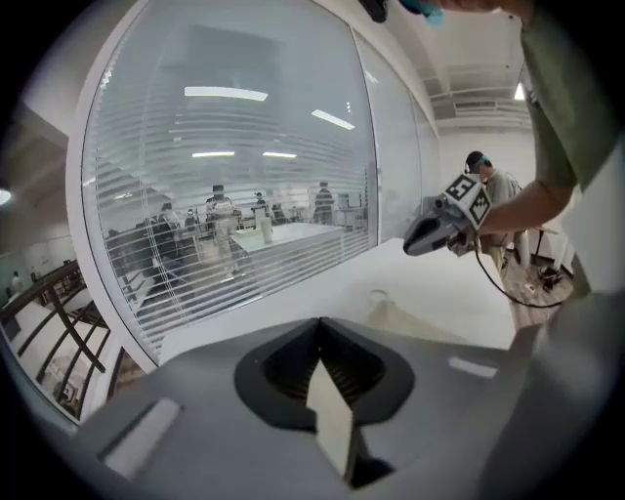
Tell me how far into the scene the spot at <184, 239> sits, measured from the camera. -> 0.272 meters
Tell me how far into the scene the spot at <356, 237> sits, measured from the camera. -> 0.660 meters
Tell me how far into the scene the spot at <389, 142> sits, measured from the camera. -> 0.733 meters
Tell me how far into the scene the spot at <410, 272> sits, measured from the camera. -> 0.453 meters
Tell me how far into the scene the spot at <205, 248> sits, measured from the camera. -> 0.304 meters
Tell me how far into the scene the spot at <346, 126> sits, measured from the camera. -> 0.512 meters
